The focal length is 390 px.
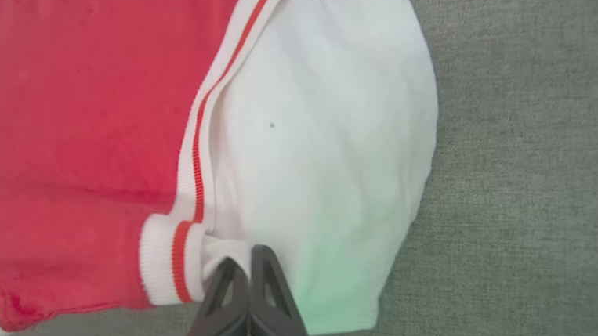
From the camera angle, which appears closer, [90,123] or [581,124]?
[581,124]

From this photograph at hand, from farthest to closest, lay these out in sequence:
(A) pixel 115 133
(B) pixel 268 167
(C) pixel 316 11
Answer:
(A) pixel 115 133 > (C) pixel 316 11 > (B) pixel 268 167

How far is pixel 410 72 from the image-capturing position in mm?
135

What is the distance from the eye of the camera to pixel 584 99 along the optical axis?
14.9cm

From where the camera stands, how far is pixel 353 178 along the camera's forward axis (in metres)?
0.118

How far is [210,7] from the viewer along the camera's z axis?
6.69 inches

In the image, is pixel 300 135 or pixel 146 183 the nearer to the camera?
pixel 300 135

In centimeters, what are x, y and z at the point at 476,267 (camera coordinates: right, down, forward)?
(6.2, 3.6, 14.6)

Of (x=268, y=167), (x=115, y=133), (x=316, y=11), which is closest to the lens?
(x=268, y=167)

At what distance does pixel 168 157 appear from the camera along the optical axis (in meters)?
0.162

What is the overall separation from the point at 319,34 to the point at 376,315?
101mm

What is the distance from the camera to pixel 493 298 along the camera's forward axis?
0.469 feet

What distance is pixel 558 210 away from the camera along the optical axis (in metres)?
0.144

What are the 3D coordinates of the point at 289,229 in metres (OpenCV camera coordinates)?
(-0.003, 0.017, 0.109)

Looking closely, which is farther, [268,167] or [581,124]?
[581,124]

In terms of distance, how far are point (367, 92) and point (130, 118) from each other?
0.108 metres

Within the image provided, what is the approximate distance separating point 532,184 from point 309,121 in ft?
0.282

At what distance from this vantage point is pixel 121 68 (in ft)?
0.593

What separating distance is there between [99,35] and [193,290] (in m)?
0.153

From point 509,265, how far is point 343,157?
0.075 metres

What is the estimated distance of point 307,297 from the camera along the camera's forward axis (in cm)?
11.3

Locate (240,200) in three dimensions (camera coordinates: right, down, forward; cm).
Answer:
(-1.7, 1.0, 11.0)
